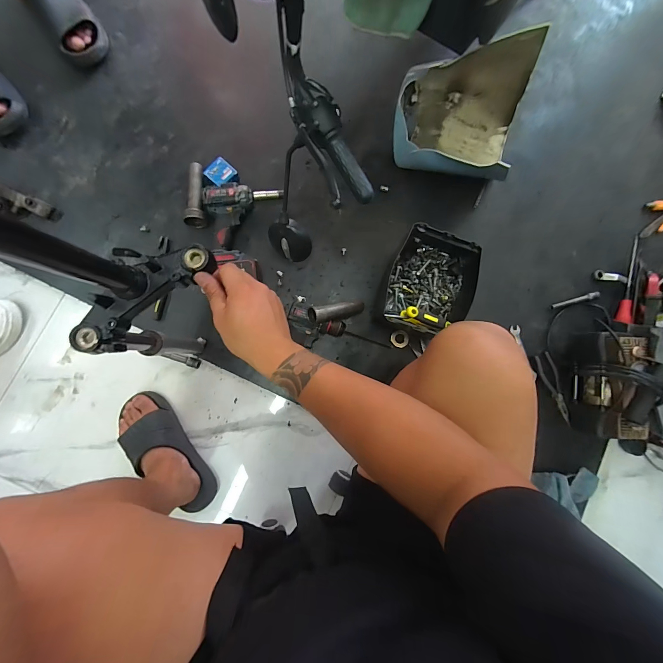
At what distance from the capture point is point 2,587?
0.594ft

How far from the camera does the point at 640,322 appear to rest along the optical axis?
0.78m

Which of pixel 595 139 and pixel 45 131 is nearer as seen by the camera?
pixel 45 131

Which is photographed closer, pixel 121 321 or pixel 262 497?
pixel 121 321

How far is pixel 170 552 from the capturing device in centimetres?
32.6

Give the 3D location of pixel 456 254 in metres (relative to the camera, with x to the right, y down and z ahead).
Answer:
(0.293, -0.181, 0.726)

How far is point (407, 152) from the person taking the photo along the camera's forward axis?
2.428ft

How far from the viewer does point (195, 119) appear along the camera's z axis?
0.81m

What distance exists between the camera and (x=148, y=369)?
0.74m

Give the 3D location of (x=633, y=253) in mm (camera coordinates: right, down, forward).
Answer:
(800, -207, 822)

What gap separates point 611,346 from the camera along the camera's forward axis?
70.5 centimetres

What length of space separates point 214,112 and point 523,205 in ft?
2.81

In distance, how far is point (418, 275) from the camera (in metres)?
0.71

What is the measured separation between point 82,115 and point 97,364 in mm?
637

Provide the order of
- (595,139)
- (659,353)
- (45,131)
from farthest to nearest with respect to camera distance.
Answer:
(595,139) → (45,131) → (659,353)

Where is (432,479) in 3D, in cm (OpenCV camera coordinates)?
(8.7, 12.7, 26.6)

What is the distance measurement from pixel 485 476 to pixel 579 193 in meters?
0.95

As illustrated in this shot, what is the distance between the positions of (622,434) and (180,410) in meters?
1.02

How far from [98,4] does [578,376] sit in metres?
1.56

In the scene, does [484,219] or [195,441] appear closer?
[195,441]

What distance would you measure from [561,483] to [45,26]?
1688 millimetres

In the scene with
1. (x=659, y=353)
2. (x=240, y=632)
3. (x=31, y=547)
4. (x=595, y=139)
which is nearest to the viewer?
(x=31, y=547)

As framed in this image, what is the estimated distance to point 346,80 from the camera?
0.81m
